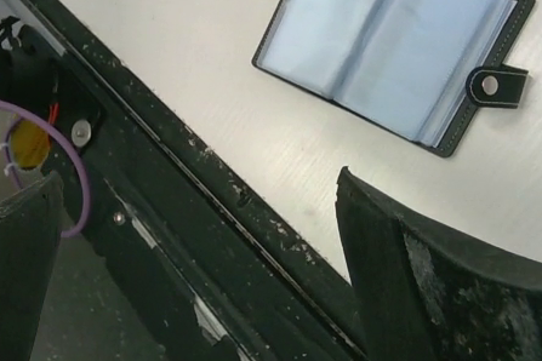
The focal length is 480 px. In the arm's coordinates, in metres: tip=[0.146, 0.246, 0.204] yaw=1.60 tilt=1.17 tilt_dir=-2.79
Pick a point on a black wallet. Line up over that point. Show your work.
Black wallet: pixel (401, 43)
Going straight down, the gripper lands at: (391, 199)
Error right in the picture ≈ 0.019 m
Error up in the picture ≈ 0.096 m
Picture right, in the arm's axes = (cos(yaw), sin(yaw)) = (cos(1.60), sin(1.60)) = (-0.029, 1.000)
Picture up, in the arm's axes = (-sin(yaw), cos(yaw)) = (-1.000, -0.029)
Move = error right × picture right + error up × picture up = 0.019 × (-0.029, 1.000) + 0.096 × (-1.000, -0.029) = (-0.097, 0.016) m
Target = tip + move = (0.146, 0.246) + (-0.097, 0.016) = (0.049, 0.262) m
Distance to move = √((-0.097)² + 0.016²) = 0.098 m
Lined up to begin with (within 0.02 m)? 0.098 ≥ 0.02, so no
